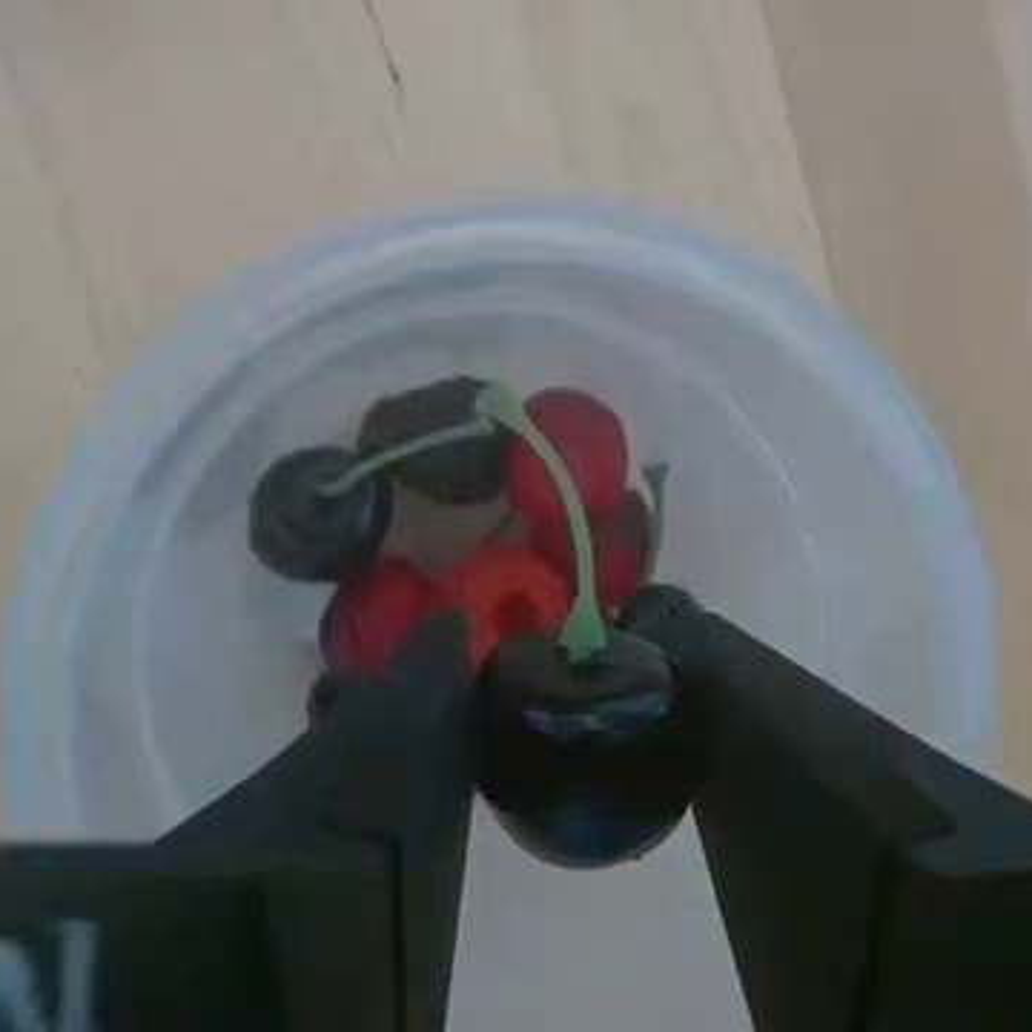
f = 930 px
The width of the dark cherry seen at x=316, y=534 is 2.4 cm.
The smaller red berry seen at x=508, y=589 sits 15.0 cm from the camera.
